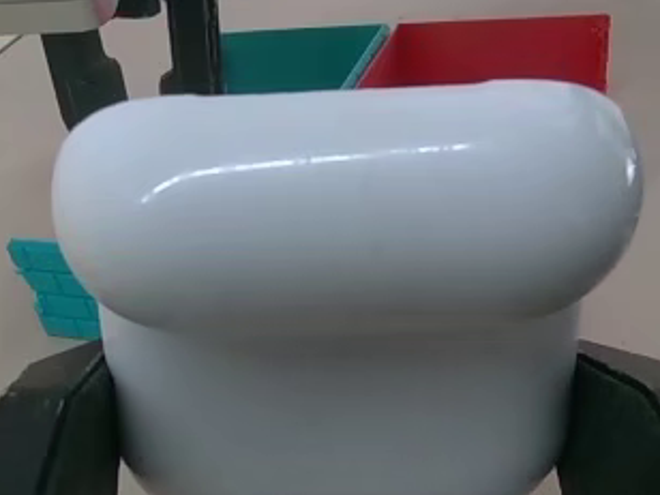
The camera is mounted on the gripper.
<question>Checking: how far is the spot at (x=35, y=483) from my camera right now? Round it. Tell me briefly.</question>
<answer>The spot at (x=35, y=483) sits 7 centimetres from the camera.</answer>
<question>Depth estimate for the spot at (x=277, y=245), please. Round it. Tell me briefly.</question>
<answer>In this image, the depth of the spot at (x=277, y=245) is roughly 7 centimetres.</answer>
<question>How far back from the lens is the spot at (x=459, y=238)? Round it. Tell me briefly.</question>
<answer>The z-distance from the camera to the spot at (x=459, y=238) is 7 centimetres.</answer>
